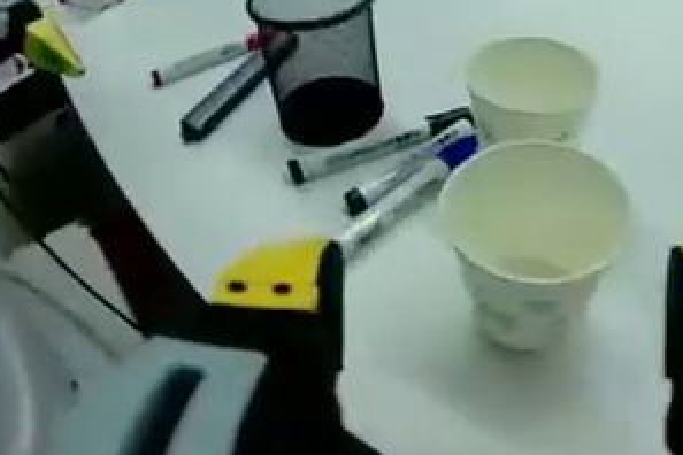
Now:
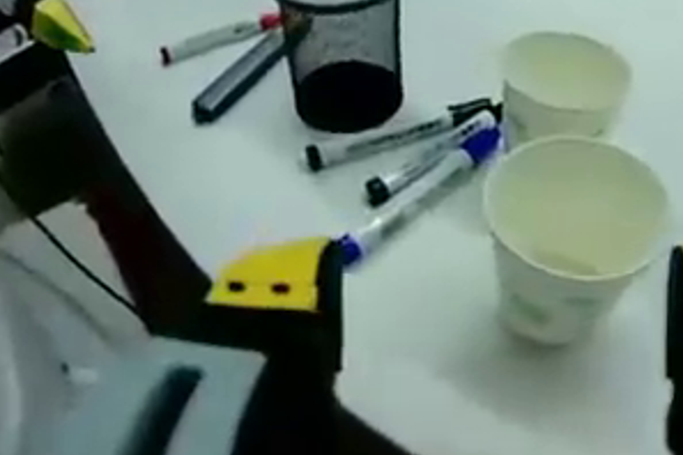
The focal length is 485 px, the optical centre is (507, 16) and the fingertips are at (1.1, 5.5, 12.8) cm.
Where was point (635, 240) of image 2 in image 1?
[600, 243]
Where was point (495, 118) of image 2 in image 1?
[472, 126]
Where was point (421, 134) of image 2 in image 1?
[399, 145]
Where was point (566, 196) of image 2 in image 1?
[531, 201]
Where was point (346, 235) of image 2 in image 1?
[335, 240]
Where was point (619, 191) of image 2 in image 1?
[581, 194]
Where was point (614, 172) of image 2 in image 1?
[575, 175]
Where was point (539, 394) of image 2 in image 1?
[516, 401]
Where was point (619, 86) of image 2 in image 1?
[586, 88]
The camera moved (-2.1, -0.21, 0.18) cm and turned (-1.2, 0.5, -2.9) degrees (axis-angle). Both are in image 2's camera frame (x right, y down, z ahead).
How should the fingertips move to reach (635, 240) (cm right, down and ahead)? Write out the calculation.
In image 1: (600, 243)
Lens distortion: too large to triangulate
Depth by eye ≈ 19.3 cm
Right of the camera ≈ 5.7 cm
Down from the camera ≈ 9.9 cm
From the fingertips = (right, down, depth) − fingertips = (5.7, 9.9, 19.3) − (1.1, 5.5, 12.8) = (4.6, 4.4, 6.5) cm
Would the fingertips close on that exact spot? no
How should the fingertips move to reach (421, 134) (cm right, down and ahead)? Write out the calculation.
In image 1: (399, 145)
Lens distortion: too large to triangulate
Depth by eye ≈ 30.7 cm
Right of the camera ≈ -5.6 cm
Down from the camera ≈ 7.7 cm
From the fingertips = (right, down, depth) − fingertips = (-5.6, 7.7, 30.7) − (1.1, 5.5, 12.8) = (-6.7, 2.2, 17.9) cm
Would the fingertips close on that exact spot? no
